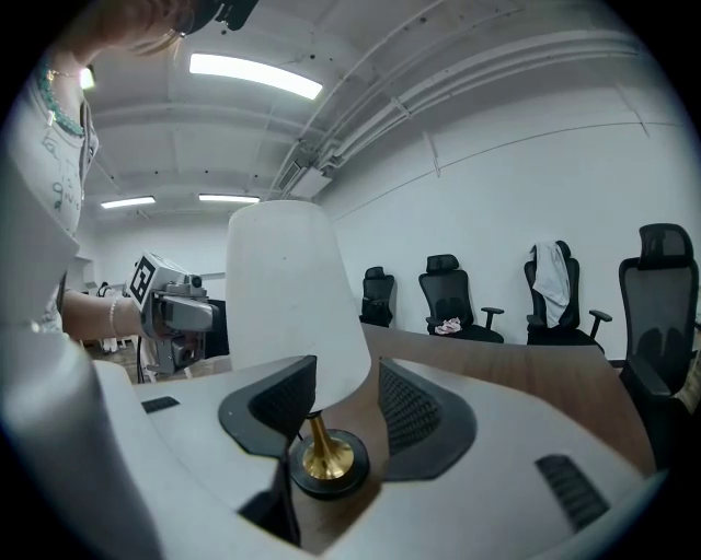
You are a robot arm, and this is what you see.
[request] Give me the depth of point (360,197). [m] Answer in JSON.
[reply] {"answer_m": 2.605}
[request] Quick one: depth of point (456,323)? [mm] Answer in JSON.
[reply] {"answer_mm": 1407}
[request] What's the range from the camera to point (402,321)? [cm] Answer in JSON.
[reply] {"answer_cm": 220.2}
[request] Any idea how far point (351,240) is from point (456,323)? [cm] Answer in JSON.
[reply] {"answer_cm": 209.3}
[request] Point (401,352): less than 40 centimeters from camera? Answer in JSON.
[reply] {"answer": false}
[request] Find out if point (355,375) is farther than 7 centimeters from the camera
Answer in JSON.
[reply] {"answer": true}
